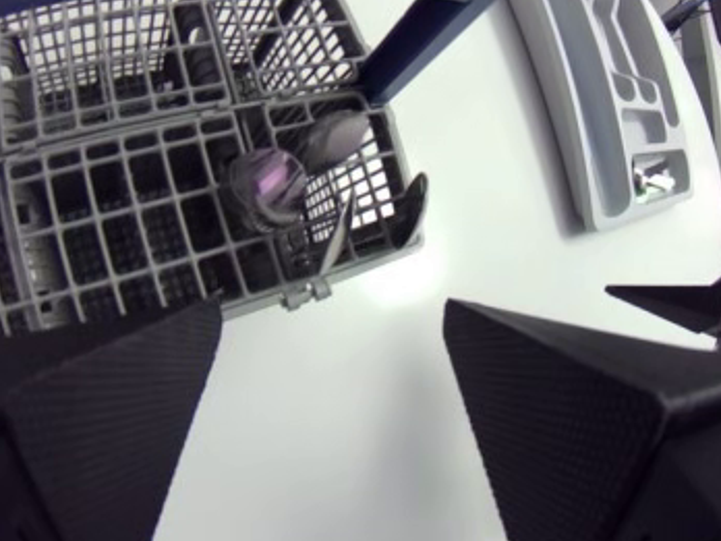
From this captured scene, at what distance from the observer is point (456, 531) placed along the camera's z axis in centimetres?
34.0

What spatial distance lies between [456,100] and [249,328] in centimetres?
25.1

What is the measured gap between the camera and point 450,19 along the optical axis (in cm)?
12.7

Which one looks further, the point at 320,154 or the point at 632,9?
the point at 632,9

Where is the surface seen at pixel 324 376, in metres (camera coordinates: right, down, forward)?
(-0.023, 0.069, 0.300)

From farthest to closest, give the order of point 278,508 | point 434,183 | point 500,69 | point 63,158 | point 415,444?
1. point 500,69
2. point 434,183
3. point 415,444
4. point 278,508
5. point 63,158

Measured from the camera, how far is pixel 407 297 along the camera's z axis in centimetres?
33.3

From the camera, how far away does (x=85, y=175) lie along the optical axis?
0.138 meters

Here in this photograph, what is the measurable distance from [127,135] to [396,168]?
109 millimetres

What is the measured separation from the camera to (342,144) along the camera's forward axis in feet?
0.494

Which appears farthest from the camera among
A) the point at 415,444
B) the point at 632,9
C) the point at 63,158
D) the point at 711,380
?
the point at 632,9

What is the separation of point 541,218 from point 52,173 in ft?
1.266

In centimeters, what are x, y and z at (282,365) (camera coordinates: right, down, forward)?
(-4.8, 6.1, 28.8)

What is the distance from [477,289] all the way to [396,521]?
0.623 ft

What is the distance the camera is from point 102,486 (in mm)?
61

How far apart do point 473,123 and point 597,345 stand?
346 mm

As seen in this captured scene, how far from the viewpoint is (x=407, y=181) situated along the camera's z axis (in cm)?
19.4

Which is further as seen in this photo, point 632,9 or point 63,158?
point 632,9

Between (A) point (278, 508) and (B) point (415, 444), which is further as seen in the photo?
(B) point (415, 444)

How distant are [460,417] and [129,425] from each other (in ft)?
1.028

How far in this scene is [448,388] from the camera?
1.127ft

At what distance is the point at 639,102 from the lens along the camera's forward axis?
449 millimetres

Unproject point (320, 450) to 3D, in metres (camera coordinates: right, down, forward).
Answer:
(-0.025, 0.120, 0.295)
